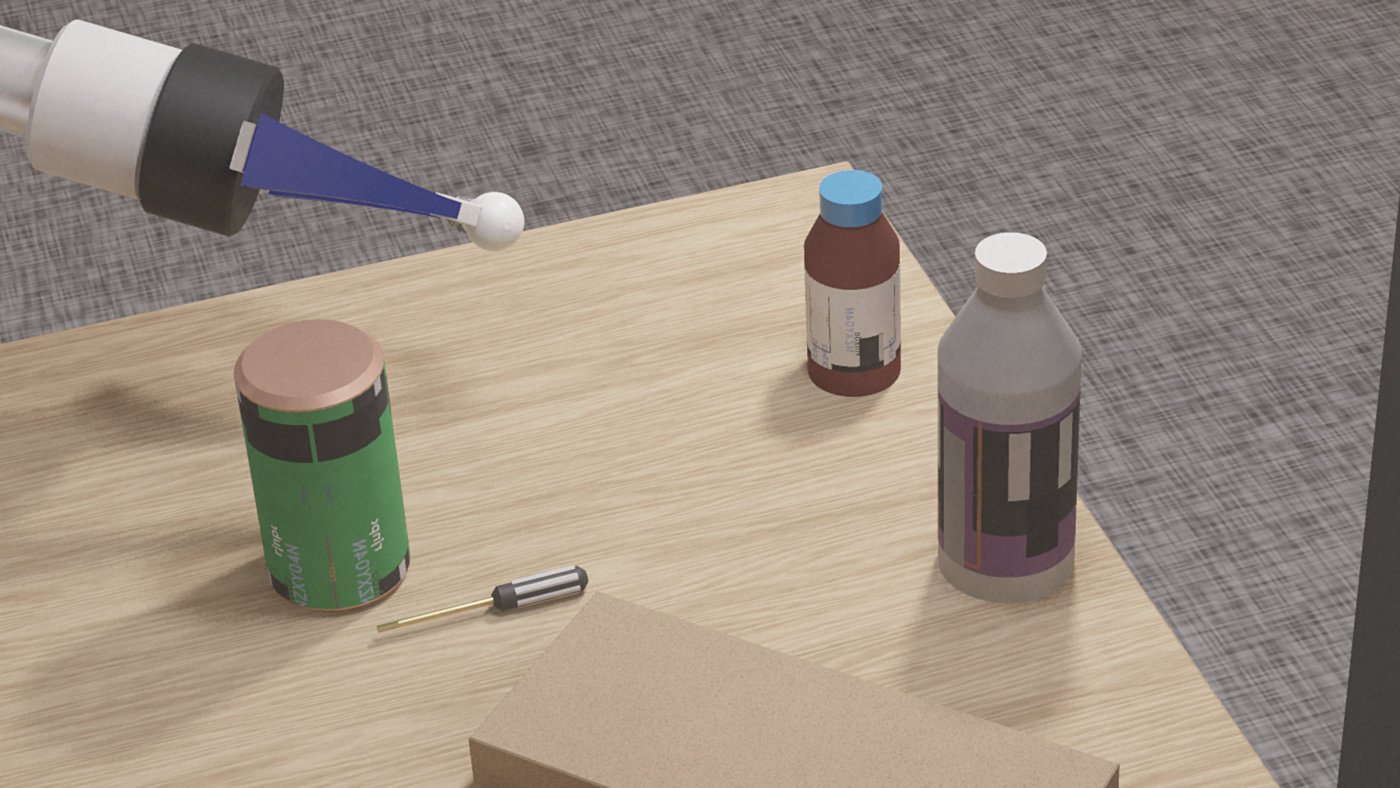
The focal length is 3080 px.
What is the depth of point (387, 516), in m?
1.38
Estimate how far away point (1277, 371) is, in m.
2.57
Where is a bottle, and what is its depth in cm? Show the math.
Location: (852, 289)
Opposite edges: (850, 170), (854, 396)
Span in pixels = sqrt((854 - 850)^2 + (396 - 170)^2) = 226 px
Actual span: about 11.4 cm
Depth = focal length * actual span / span in pixels = 3080 * 11.4 / 226 = 155.4 cm
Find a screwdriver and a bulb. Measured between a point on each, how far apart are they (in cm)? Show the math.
Screwdriver: pixel (512, 595), depth: about 138.9 cm
Bulb: pixel (494, 222), depth: about 142.2 cm
Difference across the image: about 17.0 cm
Depth difference = 142.2 - 138.9 = 3.3 cm
Straight-line distance = sqrt(difference across the image^2 + depth difference^2) = sqrt(17.0^2 + 3.3^2) = 17.3 cm
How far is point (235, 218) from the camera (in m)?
1.44
